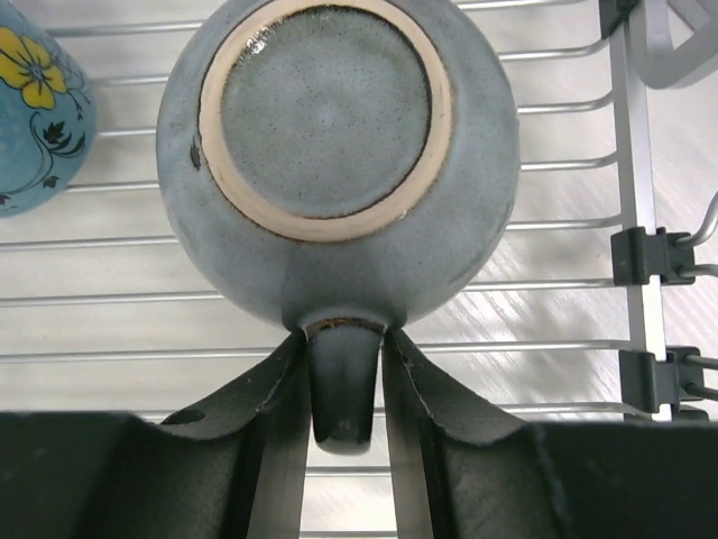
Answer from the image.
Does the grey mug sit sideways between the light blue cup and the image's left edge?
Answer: No
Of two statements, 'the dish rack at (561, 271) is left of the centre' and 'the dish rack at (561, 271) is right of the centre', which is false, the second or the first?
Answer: The first
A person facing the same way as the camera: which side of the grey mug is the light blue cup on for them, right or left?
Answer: Left
